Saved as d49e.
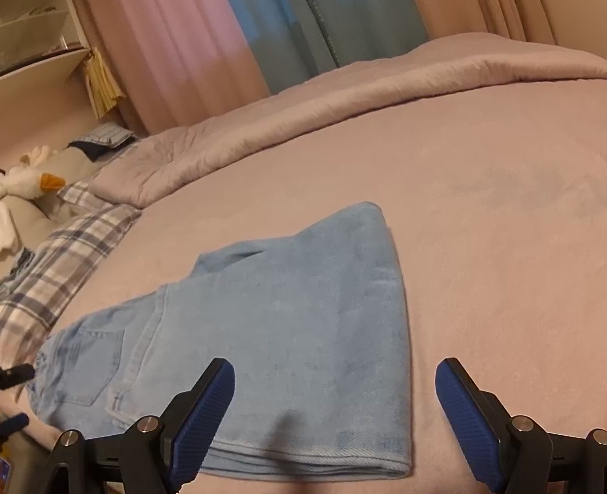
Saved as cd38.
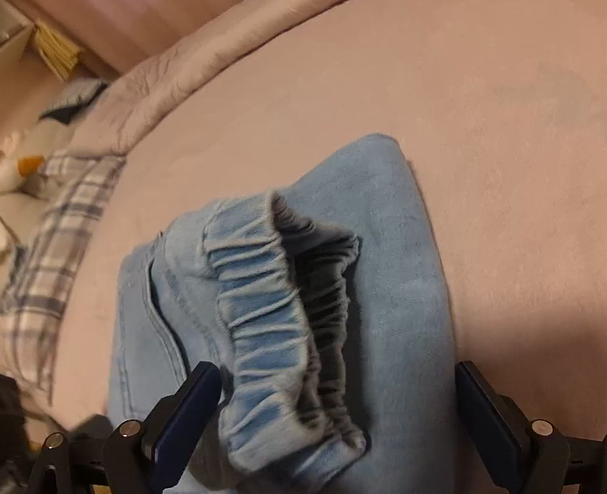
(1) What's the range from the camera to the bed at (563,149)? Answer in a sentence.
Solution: Its depth is about 10 cm.
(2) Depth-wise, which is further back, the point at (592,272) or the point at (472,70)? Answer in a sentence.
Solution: My answer is the point at (472,70).
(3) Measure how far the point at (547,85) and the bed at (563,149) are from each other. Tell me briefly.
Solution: Roughly 6 cm.
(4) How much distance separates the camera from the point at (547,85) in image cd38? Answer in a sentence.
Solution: It's 12 cm away.
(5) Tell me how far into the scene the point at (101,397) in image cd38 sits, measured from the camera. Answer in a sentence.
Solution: The camera is 25 cm from the point at (101,397) in image cd38.
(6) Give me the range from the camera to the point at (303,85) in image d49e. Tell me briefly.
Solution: About 119 cm from the camera.
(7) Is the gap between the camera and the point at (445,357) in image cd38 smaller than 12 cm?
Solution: Yes.
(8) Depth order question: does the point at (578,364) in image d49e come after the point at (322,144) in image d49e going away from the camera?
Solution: No.
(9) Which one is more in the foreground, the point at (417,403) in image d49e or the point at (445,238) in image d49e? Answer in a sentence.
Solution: The nearer one is the point at (417,403) in image d49e.
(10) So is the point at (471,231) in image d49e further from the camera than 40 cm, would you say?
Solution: No.
